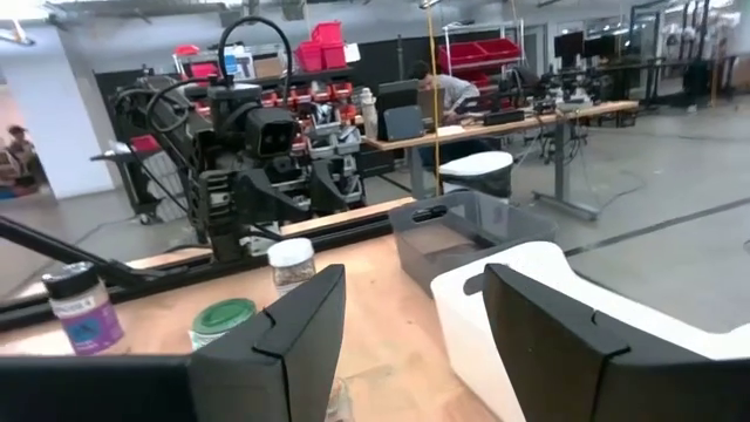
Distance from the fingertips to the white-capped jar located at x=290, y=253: 28.1 cm.
